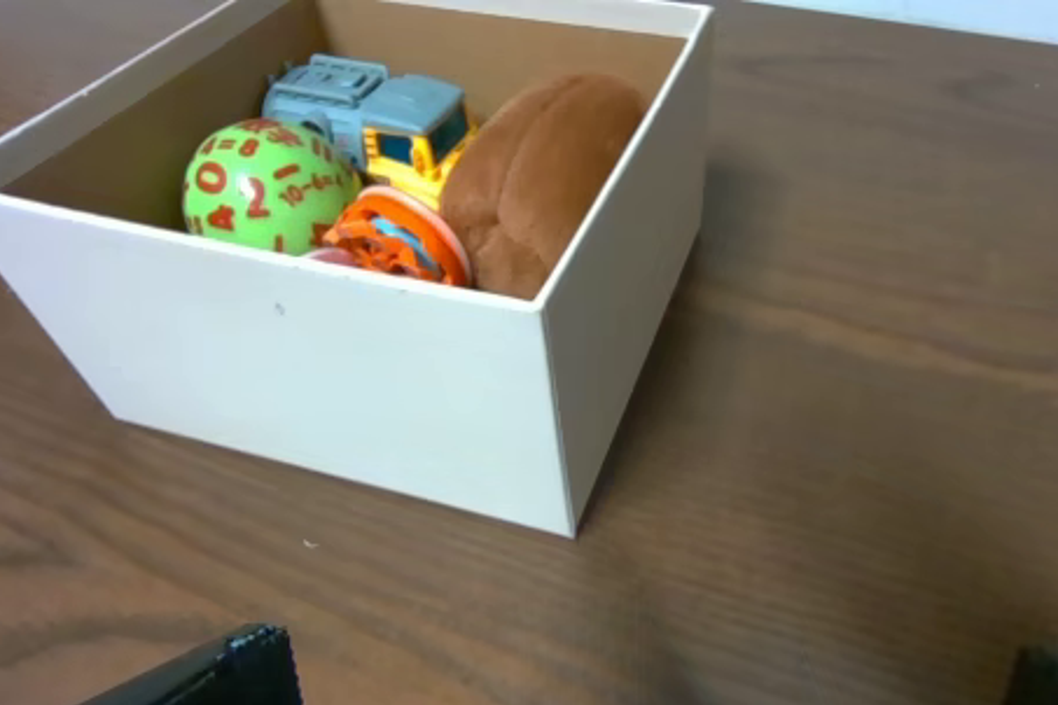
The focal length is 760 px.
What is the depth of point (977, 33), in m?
0.517
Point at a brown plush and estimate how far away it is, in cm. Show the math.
Pixel: (540, 159)
Endpoints: (474, 269), (588, 75)
Apparent size = √((588 - 474)² + (269 - 75)²) = 225 px
Real size ≈ 8.4 cm
Distance = focal length · real size / apparent size = 760 · 8.4 / 225 = 28.4 cm
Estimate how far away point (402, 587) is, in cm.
24.5
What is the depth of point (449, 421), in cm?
22.2
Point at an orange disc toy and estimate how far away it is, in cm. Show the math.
Pixel: (388, 232)
Endpoints: (347, 210), (469, 278)
Apparent size = √((469 - 347)² + (278 - 210)²) = 140 px
Real size ≈ 4.9 cm
Distance = focal length · real size / apparent size = 760 · 4.9 / 140 = 26.6 cm
